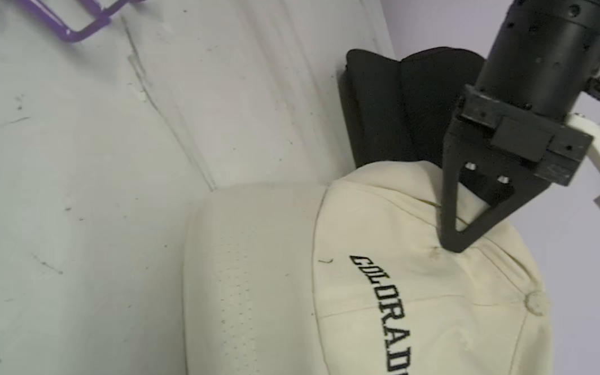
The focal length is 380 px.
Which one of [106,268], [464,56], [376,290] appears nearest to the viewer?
[106,268]

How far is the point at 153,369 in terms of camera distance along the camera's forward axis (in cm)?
17.2

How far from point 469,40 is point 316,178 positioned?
0.401 m

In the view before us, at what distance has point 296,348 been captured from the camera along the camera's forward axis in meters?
0.194

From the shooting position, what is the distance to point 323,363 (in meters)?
0.199

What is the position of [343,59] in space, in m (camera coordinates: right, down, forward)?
(0.052, -0.138, 0.442)

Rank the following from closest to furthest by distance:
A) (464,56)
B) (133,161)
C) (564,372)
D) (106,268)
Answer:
(106,268) < (133,161) < (464,56) < (564,372)

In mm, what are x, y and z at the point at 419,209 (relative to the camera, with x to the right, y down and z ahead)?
(85, 15, 265)

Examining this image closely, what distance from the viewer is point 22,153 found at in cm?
15.9

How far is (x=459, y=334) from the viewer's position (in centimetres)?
22.2

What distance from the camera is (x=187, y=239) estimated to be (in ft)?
0.670

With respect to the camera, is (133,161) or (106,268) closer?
(106,268)

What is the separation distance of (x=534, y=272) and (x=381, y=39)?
1.401 feet

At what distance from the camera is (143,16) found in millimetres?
231

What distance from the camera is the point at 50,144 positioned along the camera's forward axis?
0.553 ft

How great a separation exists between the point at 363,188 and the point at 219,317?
13.1cm

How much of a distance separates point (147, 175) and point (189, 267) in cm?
4.9

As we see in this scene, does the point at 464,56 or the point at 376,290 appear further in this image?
the point at 464,56

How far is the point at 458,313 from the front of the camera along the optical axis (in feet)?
0.747

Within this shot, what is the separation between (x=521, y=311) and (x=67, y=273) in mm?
260

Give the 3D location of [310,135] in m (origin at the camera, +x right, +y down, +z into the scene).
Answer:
(0.010, -0.042, 0.336)

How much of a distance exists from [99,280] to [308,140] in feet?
0.668

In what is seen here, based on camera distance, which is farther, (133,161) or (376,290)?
(376,290)
